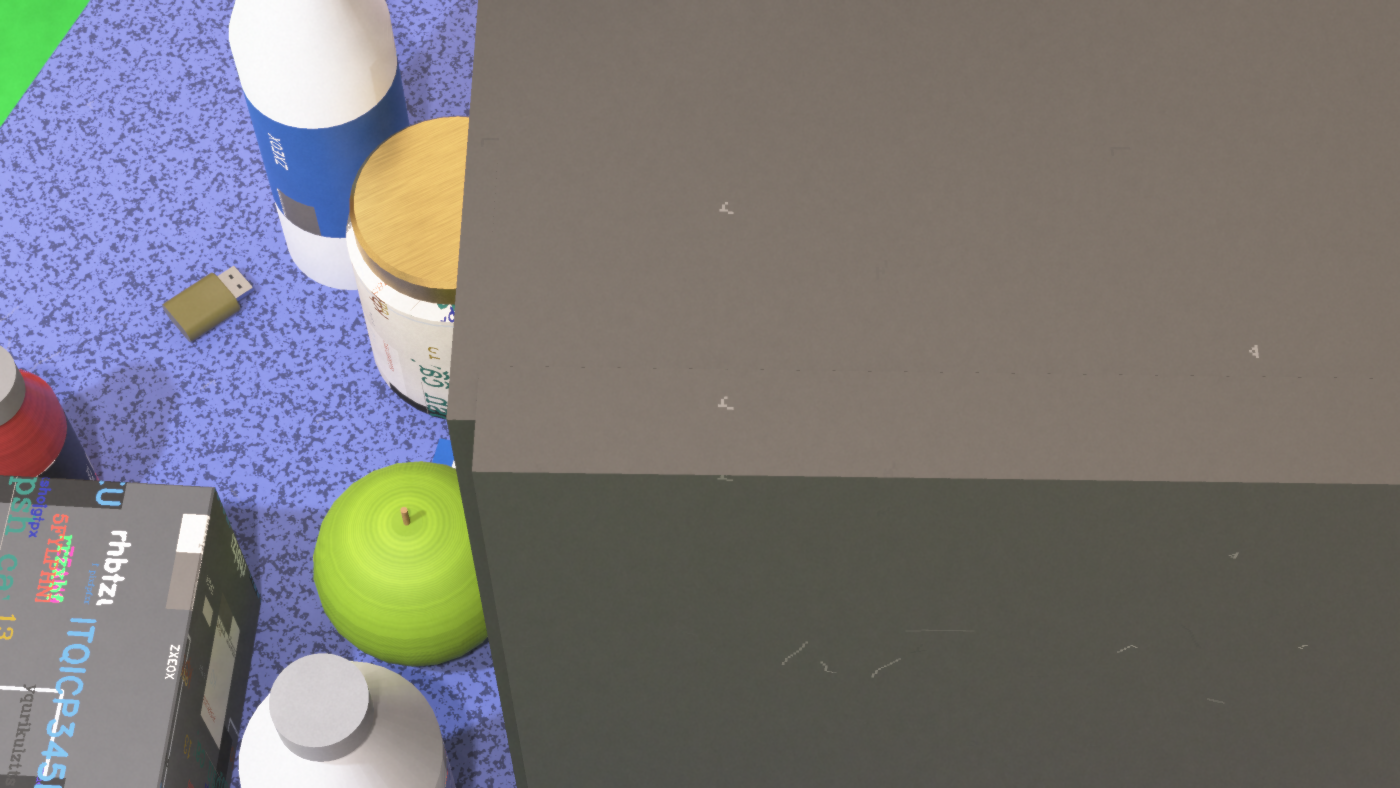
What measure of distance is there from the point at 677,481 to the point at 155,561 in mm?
525

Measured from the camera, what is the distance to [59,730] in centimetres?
71.5

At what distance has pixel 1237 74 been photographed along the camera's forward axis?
0.929ft

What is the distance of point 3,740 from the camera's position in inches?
28.06

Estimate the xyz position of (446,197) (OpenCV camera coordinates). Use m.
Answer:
(-0.095, -0.074, 0.813)

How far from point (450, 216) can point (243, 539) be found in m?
0.160

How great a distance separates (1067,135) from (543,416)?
3.06 inches

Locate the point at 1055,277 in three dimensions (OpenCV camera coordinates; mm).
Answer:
(44, -14, 268)

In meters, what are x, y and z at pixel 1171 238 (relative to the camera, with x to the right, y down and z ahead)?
(0.059, -0.019, 0.271)

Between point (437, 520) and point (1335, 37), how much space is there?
539 mm

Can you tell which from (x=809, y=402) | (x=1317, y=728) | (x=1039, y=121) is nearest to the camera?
(x=809, y=402)

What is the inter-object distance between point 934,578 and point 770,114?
0.207 ft

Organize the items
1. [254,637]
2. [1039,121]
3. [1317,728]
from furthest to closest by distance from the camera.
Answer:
[254,637] > [1317,728] > [1039,121]

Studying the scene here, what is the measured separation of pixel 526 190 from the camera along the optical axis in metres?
0.273

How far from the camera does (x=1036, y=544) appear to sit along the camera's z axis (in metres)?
0.269

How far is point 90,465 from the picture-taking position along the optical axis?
84.6 centimetres

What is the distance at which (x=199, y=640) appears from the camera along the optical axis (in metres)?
0.749

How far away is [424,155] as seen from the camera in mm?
822

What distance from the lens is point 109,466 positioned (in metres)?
0.874

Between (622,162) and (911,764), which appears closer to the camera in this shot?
(622,162)

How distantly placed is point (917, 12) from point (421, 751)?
17.66 inches

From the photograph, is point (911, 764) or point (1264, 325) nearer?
point (1264, 325)

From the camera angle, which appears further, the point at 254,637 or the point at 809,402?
the point at 254,637
